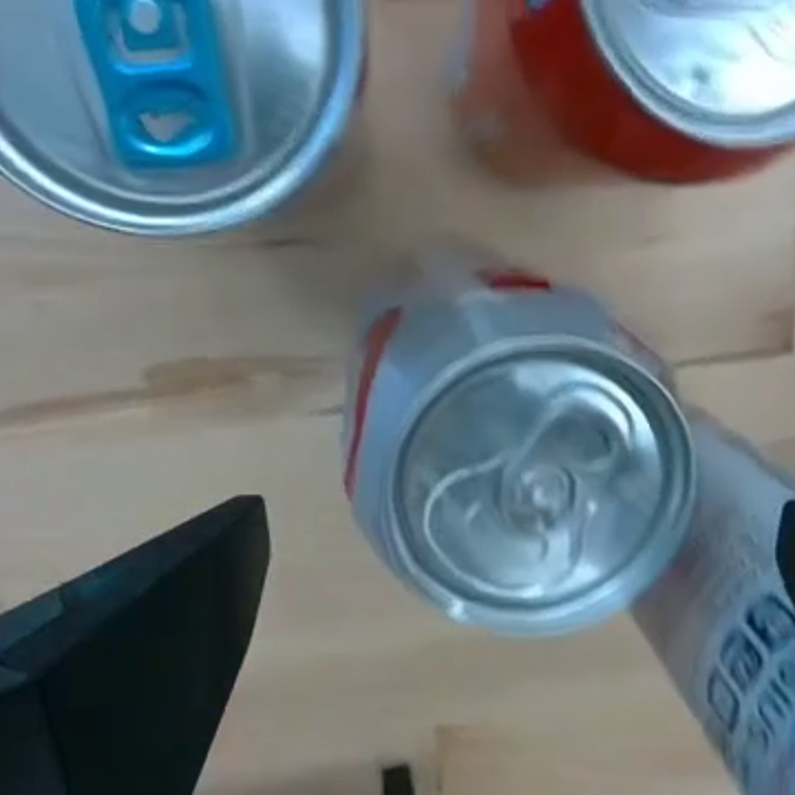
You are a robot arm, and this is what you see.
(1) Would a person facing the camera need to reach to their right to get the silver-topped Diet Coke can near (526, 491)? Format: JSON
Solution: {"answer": "no"}
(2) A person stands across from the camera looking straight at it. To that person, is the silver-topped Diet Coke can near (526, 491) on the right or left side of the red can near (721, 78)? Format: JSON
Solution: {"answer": "right"}
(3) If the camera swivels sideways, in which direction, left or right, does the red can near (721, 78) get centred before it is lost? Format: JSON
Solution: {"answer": "right"}
